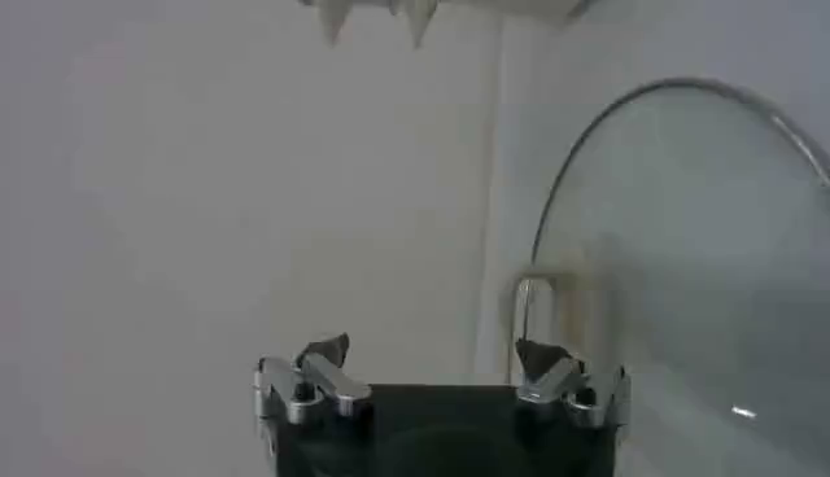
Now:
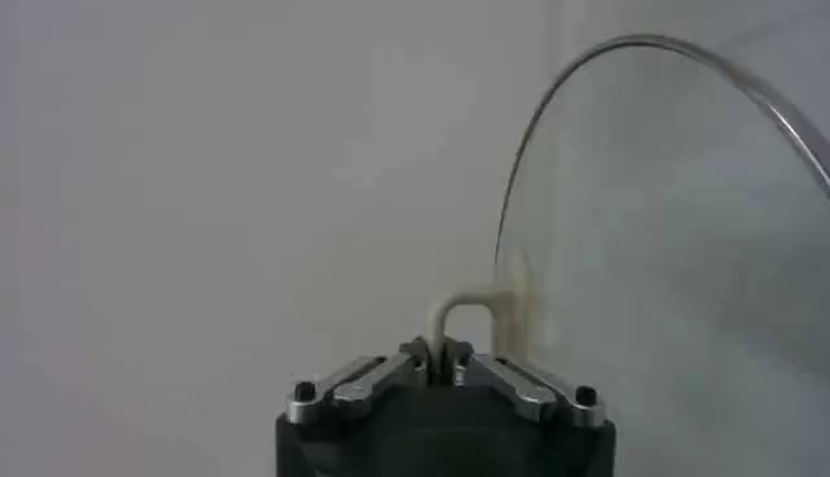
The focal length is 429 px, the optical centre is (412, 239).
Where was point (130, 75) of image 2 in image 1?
[88, 97]
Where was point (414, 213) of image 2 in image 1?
[354, 234]
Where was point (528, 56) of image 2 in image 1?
[459, 100]
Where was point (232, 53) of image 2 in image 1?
[189, 82]
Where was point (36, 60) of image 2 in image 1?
out of view
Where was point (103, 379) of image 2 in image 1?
[38, 389]
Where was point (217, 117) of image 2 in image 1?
[171, 139]
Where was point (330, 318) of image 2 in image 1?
[272, 330]
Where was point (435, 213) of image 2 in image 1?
[373, 235]
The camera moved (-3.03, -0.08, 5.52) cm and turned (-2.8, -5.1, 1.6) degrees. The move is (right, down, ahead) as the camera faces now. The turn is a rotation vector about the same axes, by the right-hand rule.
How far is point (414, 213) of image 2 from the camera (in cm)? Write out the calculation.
In image 1: (354, 234)
Lens distortion: small
Corrected for the turn = (354, 234) rotated by (2.8, 5.1, -1.6) degrees = (392, 214)
Parallax in x = 392 - 414 = -22 px
Pixels from centre = 392 - 412 = -20 px
Depth = (focal length × move right - pixels from centre × move ahead) / parallax = (429 × (-3.03) - (-20) × 5.52) / (-22) = (-1299.87 - (-110.4)) / (-22) = -1189.47 / (-22) = 54.1 cm
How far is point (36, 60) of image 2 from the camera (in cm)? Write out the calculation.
In image 1: out of view, so can't triangulate
Depth by eye ≈ 49.2 cm
